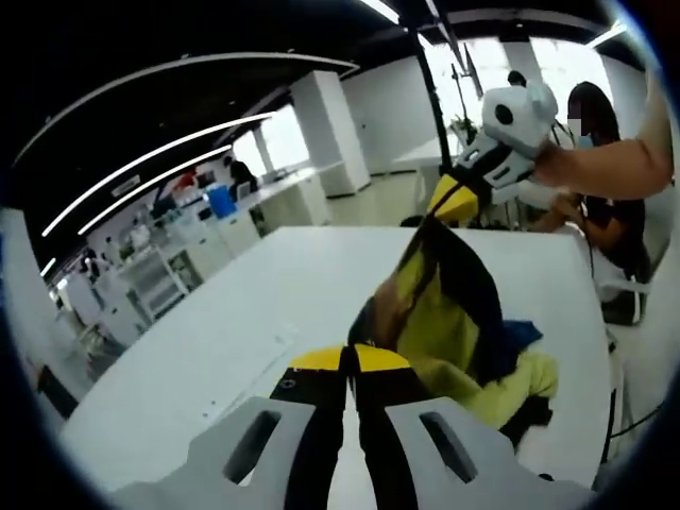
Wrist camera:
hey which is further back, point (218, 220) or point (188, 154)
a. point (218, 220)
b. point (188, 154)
b. point (188, 154)
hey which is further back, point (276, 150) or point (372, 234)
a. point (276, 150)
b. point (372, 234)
a. point (276, 150)
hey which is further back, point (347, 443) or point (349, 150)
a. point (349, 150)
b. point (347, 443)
a. point (349, 150)
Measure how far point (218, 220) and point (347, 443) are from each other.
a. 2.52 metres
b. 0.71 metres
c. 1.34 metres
a. 2.52 metres
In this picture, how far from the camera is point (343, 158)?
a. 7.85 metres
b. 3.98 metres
b. 3.98 metres
